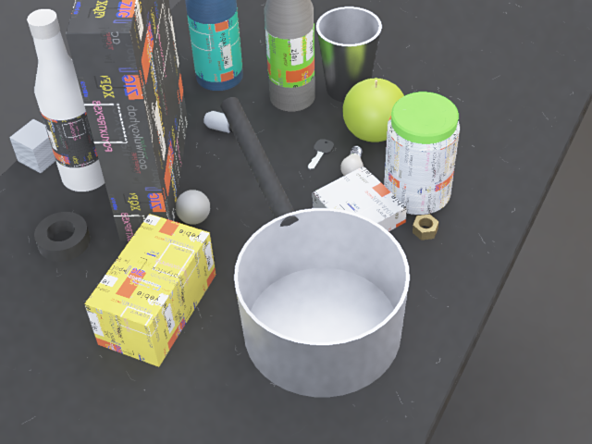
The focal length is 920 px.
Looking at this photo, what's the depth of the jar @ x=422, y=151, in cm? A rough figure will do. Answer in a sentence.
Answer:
The depth of the jar @ x=422, y=151 is 98 cm.
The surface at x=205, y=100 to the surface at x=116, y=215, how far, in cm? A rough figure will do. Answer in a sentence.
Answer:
Taking depth into account, the surface at x=205, y=100 and the surface at x=116, y=215 are 26 cm apart.
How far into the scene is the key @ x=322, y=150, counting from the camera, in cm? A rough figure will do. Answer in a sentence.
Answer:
From the viewpoint of this photo, the key @ x=322, y=150 is 114 cm away.
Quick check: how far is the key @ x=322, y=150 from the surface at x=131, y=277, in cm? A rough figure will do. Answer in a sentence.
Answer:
Between the key @ x=322, y=150 and the surface at x=131, y=277, the distance is 33 cm.
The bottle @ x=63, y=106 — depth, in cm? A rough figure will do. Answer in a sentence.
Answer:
From the lens, the bottle @ x=63, y=106 is about 101 cm away.
